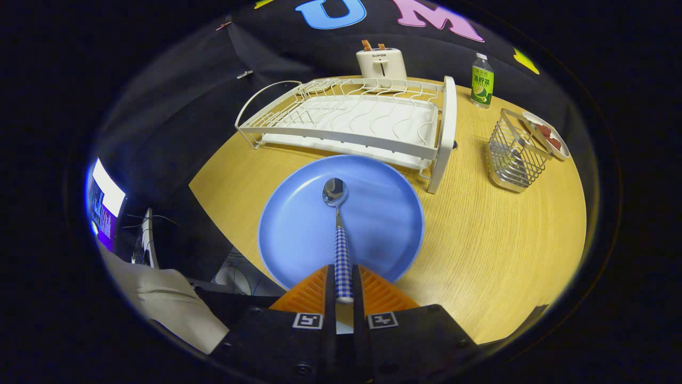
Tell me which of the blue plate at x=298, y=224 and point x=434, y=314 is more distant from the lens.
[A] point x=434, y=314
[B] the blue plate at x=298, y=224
[B] the blue plate at x=298, y=224
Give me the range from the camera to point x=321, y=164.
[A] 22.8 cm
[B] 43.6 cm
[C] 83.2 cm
[A] 22.8 cm
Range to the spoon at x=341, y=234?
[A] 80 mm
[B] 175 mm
[B] 175 mm
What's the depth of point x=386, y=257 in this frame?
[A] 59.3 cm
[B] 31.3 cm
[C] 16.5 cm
[C] 16.5 cm
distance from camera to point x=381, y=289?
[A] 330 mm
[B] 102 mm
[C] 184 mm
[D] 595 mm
[B] 102 mm
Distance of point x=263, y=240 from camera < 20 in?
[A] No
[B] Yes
[B] Yes
